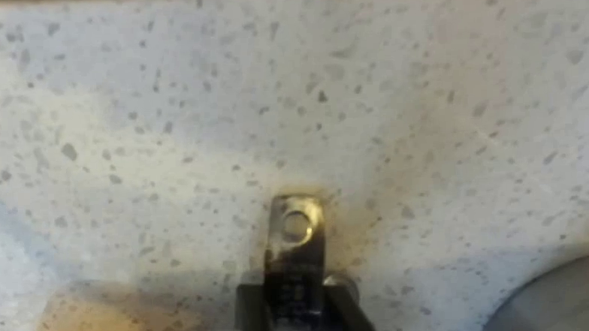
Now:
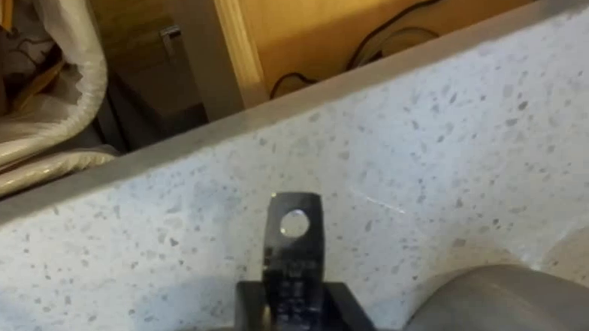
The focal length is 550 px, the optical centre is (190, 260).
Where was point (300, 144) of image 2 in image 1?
[531, 22]
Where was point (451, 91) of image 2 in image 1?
out of view
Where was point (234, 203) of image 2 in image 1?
[414, 73]
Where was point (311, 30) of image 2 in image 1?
out of view
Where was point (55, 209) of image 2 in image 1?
[199, 0]
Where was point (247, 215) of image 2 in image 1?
[421, 94]
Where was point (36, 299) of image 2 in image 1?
[131, 112]
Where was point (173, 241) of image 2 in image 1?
[321, 96]
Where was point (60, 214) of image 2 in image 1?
[202, 8]
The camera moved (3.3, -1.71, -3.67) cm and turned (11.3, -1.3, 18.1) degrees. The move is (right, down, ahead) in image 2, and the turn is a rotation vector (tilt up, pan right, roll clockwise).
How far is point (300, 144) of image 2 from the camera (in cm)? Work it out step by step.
In image 1: (531, 22)
Lens distortion: small
With the camera's turn undone = (531, 22) rotated by (-11.3, 1.3, -18.1) degrees = (452, 51)
Parallax in x = 452 - 300 = 152 px
Pixels from centre = 452 - 190 = 262 px
Depth = (focal length * move right - pixels from centre * move ahead) / parallax = (550 * 3.3 - 262 * (-3.67)) / 152 = (1815 - (-961.54)) / 152 = 2776.54 / 152 = 18.3 cm
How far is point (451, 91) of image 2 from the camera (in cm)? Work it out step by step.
In image 1: out of view, so can't triangulate
Depth: about 18.8 cm
